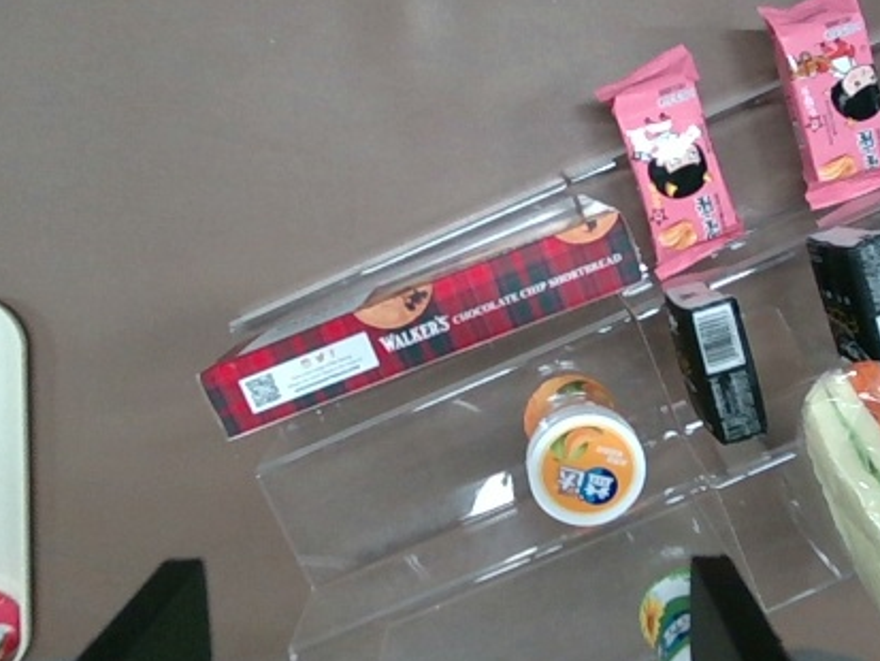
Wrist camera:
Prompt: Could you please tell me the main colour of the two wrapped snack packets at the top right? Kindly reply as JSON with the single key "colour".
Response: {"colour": "pink"}

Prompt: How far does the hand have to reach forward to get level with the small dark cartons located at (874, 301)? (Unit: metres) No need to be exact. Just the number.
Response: 0.25

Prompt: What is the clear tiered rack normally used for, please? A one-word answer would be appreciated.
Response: Display

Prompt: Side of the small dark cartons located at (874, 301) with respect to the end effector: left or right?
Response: right

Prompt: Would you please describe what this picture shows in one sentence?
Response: A clear tiered rack on a grey-brown surface holds several packaged goods, including a long red tartan box, pink packets, small black boxes and a white-lidded tub, with dark gripper fingers visible at the bottom edge.

